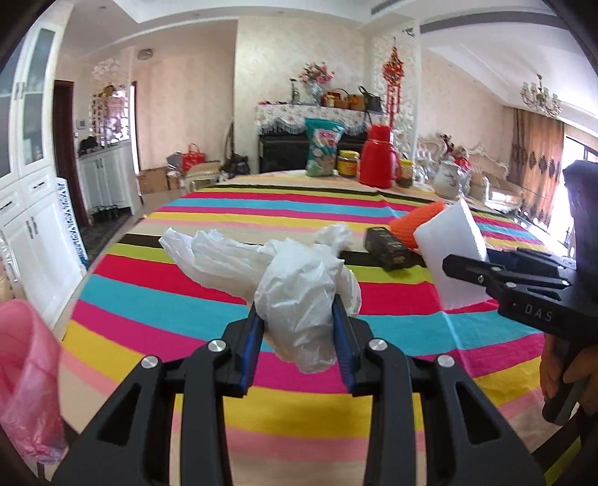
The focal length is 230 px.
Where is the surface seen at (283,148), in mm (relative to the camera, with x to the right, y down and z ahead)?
(-145, -1004, 2246)

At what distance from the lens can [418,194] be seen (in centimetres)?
77.0

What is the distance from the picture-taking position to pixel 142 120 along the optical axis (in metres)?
2.951

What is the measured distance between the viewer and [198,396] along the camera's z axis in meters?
0.051

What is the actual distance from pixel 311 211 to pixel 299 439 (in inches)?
18.92

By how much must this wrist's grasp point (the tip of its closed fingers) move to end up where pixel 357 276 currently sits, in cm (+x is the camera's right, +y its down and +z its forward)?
(9.0, 1.1, 20.3)

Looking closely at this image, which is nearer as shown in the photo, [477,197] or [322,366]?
[322,366]

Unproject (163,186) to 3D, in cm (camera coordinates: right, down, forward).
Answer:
(-232.4, -102.4, 339.8)

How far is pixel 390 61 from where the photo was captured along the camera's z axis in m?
1.942

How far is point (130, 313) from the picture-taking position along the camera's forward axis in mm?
237

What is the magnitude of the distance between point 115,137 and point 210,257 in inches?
140.35

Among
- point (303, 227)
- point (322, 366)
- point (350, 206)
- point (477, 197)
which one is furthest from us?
point (477, 197)

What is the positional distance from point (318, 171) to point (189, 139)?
354.7 centimetres

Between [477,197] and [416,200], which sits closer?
[416,200]

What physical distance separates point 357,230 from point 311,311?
0.395 metres

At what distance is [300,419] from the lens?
152 mm

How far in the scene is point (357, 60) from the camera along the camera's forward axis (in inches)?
88.59

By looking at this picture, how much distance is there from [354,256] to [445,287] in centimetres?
21.6

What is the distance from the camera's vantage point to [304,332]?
0.326 ft

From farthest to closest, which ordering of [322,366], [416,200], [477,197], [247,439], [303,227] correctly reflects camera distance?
[477,197]
[416,200]
[303,227]
[247,439]
[322,366]

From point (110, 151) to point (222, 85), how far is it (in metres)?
2.124

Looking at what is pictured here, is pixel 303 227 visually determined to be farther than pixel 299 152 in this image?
No

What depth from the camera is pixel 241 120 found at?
2371 millimetres

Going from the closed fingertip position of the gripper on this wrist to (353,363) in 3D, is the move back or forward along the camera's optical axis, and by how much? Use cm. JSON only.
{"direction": "back", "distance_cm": 5.9}

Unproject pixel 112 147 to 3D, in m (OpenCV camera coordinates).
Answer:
(-2.426, -1.285, 2.069)

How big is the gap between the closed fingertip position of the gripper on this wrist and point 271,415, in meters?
0.112

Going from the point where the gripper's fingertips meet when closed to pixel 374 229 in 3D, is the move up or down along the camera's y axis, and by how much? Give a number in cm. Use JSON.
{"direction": "up", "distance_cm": 6.3}
